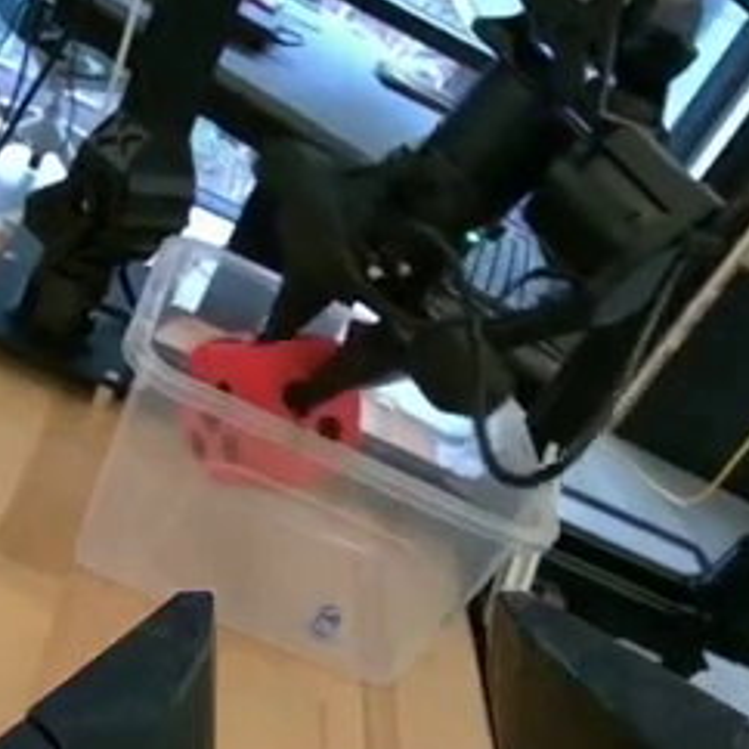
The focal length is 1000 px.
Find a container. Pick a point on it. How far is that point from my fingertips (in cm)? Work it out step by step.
Where the fingertips would meet: pixel (344, 639), depth ≈ 11.0 cm
Container: pixel (342, 555), depth ≈ 57.3 cm
Ahead = object depth − fingertip depth = 57.3 − 11.0 = 46.3 cm
Right of the fingertips ≈ 4.1 cm
Down from the fingertips ≈ 3.3 cm
Total distance = √(ahead² + right² + down²) = √(46.3² + 4.1² + 3.3²) = 46.6 cm
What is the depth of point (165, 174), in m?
0.672
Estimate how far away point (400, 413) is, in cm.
65.1
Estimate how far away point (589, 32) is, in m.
0.460
